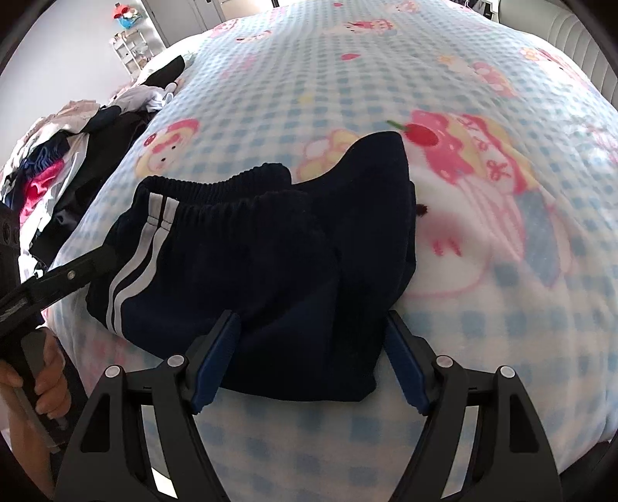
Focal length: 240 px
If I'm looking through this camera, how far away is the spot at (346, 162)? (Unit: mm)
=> 132 mm
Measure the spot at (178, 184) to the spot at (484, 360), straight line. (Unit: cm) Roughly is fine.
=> 22 cm
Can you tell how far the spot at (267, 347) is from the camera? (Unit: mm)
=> 98 mm
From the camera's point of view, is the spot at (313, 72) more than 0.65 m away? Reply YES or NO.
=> NO
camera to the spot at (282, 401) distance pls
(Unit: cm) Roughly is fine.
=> 11 cm
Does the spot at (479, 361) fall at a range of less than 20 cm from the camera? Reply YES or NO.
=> YES
